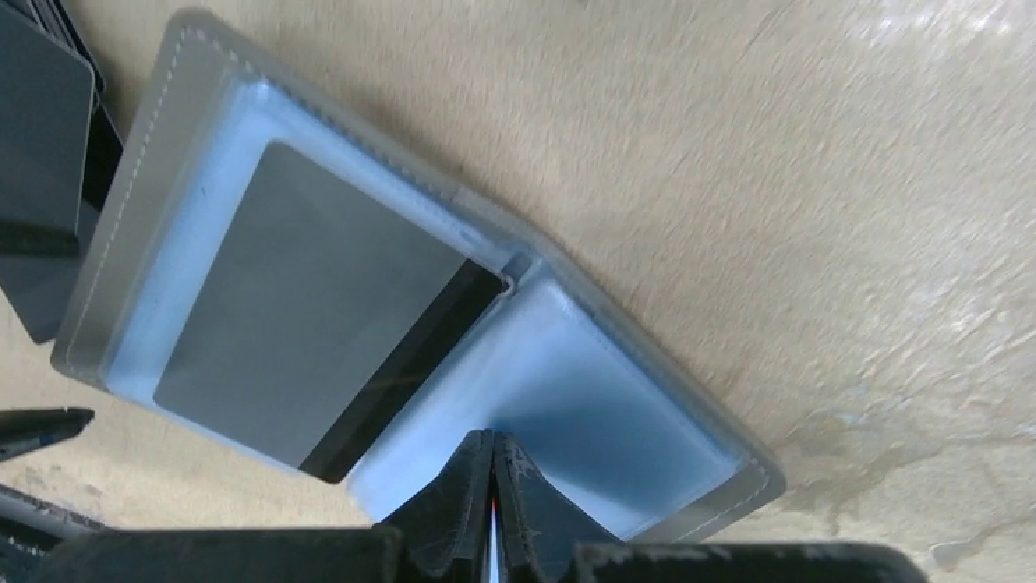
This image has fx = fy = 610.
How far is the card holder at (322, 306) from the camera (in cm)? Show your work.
Real size ≈ 15.8 cm
Edges: (113, 183), (780, 492)
Size in pixels = √((780 − 113)² + (492 − 183)²) = 735 px
Distance from the camera = focal length × real size / size in pixels = 610 × 15.8 / 735 = 13.1 cm
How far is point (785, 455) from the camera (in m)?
0.138
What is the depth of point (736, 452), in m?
0.131
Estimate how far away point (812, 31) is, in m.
0.104
